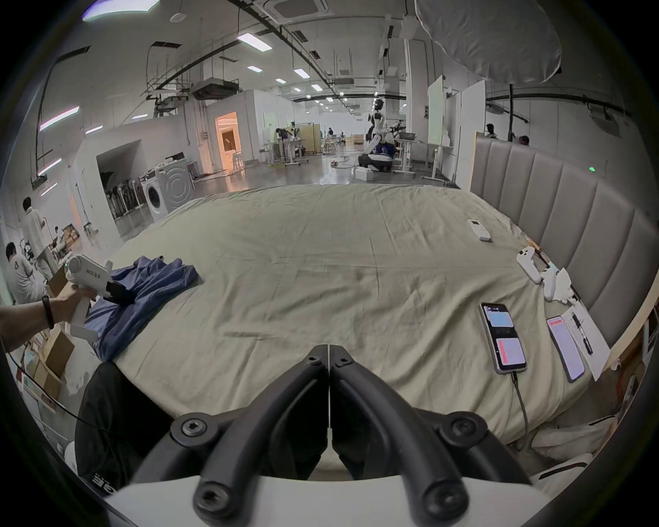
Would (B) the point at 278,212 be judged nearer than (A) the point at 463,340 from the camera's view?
No

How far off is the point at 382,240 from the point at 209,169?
808.1 cm

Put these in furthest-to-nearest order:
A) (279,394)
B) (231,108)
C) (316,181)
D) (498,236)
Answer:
(231,108)
(316,181)
(498,236)
(279,394)

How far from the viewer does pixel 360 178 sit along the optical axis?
3.106 m

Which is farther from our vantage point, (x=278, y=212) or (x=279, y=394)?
(x=278, y=212)

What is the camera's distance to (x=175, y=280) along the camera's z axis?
1.286 ft

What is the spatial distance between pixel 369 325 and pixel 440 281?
0.196 m

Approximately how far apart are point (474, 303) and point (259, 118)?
7721 millimetres

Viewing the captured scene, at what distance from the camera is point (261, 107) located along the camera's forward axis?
5168mm

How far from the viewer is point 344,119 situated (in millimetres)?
5608

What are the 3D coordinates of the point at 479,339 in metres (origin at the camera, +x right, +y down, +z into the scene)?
(0.255, 0.129, 0.251)

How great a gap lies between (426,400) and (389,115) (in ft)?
24.629

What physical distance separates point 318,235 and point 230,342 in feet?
1.215

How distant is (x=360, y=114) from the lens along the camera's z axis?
546.5 cm

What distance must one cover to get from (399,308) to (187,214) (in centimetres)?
112.6

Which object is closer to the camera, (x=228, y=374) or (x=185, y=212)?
(x=228, y=374)

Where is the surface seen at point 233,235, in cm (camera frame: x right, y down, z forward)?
(-31.9, -9.5, 59.6)

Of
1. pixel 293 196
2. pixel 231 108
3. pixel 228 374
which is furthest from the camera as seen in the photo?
pixel 231 108

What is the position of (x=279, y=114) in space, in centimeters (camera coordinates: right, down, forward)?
(-187.3, -554.1, 572.0)

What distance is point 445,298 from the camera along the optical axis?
1.096ft

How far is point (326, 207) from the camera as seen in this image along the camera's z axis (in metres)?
0.732

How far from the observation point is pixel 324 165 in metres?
4.612

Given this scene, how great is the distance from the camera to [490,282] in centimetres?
35.1
